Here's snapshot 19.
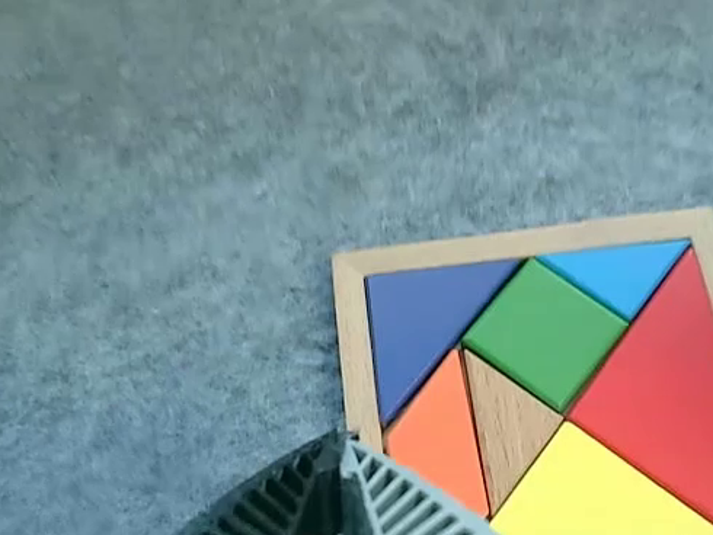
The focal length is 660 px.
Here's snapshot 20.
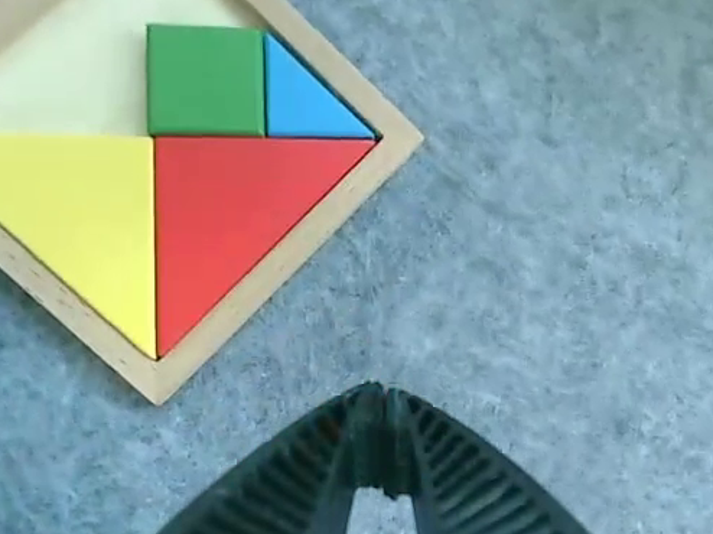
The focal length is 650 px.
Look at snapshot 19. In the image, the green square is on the right.
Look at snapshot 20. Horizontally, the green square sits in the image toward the left.
